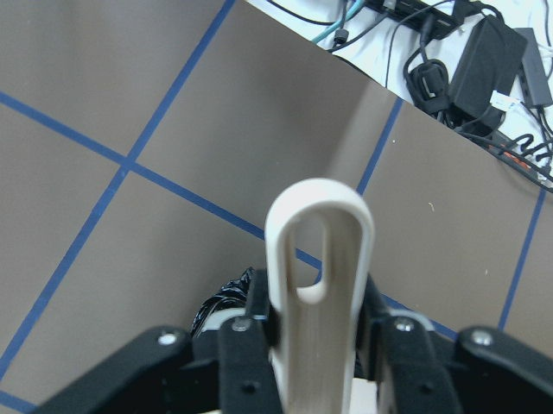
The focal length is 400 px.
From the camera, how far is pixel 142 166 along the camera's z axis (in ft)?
1.424

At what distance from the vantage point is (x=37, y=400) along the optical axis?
1.137 ft

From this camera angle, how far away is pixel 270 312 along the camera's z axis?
128mm

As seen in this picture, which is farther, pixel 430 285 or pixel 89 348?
pixel 430 285

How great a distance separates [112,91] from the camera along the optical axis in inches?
17.64

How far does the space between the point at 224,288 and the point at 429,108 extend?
1.344 feet

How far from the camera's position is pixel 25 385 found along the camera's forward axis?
1.137ft

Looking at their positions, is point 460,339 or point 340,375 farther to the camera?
point 340,375

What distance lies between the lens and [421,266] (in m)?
0.499

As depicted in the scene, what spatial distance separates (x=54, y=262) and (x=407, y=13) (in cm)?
59.2

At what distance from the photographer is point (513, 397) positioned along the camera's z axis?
9.3 cm

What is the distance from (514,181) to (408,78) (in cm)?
21.9

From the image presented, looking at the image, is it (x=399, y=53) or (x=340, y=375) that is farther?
(x=399, y=53)

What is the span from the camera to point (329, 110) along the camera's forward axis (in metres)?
0.519

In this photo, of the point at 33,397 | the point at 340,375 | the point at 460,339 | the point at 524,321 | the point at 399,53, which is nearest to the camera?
the point at 460,339

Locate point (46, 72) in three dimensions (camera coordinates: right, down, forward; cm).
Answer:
(-25.4, -14.6, 43.3)

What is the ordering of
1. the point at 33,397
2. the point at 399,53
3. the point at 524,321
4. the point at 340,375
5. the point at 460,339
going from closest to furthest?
1. the point at 460,339
2. the point at 340,375
3. the point at 33,397
4. the point at 524,321
5. the point at 399,53

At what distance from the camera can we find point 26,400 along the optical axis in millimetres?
345

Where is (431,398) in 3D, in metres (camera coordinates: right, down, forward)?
(0.030, 0.038, 0.079)

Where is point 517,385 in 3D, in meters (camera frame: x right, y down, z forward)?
(0.055, 0.042, 0.092)

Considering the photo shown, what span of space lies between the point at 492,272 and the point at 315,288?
46.8 cm

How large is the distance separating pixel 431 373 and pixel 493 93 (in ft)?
2.133

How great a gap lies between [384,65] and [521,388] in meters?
0.594
